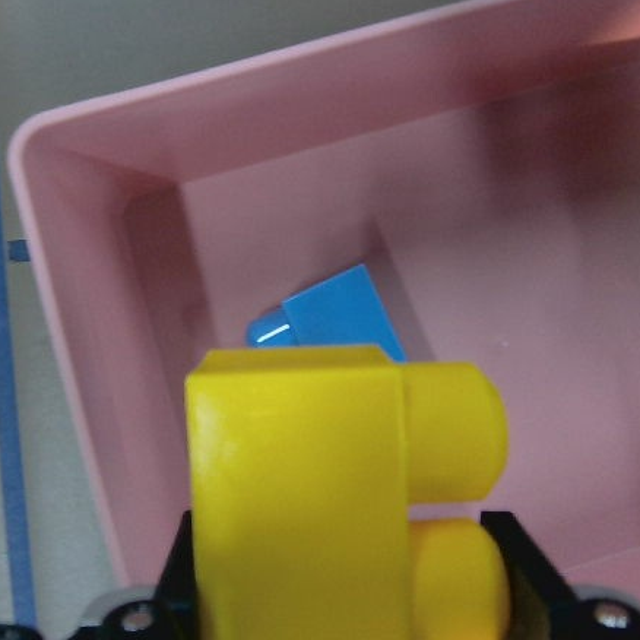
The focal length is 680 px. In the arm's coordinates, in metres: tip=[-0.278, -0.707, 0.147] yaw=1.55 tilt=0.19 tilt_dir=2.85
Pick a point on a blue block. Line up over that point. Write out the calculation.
Blue block: at (339, 311)
Spot straight below the gripper: (356, 535)
Offset right in the picture ≈ 0.009 m (as if seen from straight overhead; perspective puts the point's pixel left of the landing spot)
Offset up in the picture ≈ 0.057 m
Picture right, in the arm's axes = (cos(yaw), sin(yaw)) = (cos(1.55), sin(1.55)) = (0.021, 1.000)
Picture up, in the arm's axes = (-sin(yaw), cos(yaw)) = (-1.000, 0.021)
Move = offset right × picture right + offset up × picture up = 0.009 × (0.021, 1.000) + 0.057 × (-1.000, 0.021) = (-0.057, 0.010) m
Goal = tip + move = (-0.278, -0.707) + (-0.057, 0.010) = (-0.335, -0.697) m
Length of the move = √((-0.057)² + 0.010²) = 0.058 m
Lined up before the move (within 0.02 m)? 0.058 ≥ 0.02, so no
